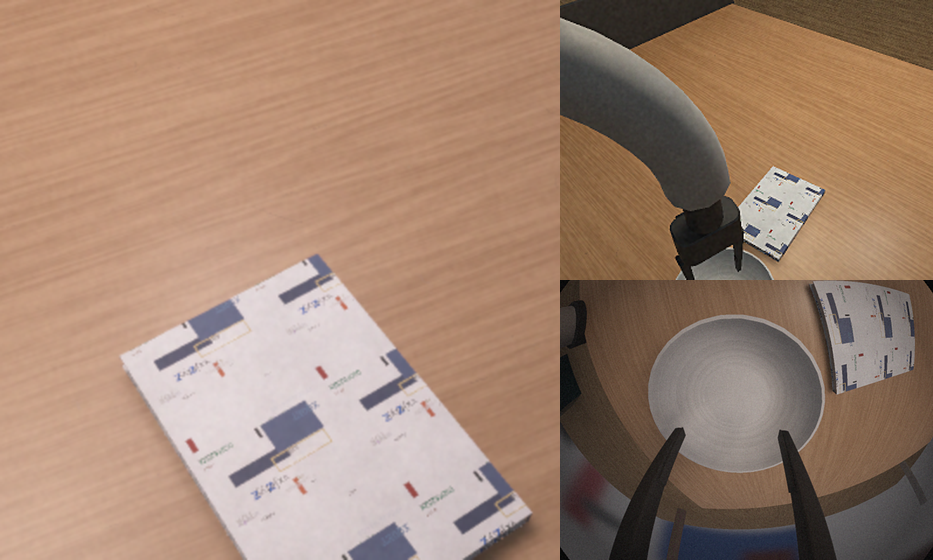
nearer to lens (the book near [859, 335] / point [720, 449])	The book near [859, 335].
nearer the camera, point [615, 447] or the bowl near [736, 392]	The bowl near [736, 392].
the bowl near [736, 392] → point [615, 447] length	209 cm.
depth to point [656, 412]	13 cm.
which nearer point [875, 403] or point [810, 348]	Point [810, 348].
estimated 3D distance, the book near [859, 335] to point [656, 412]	24 cm.
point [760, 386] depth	15 cm.
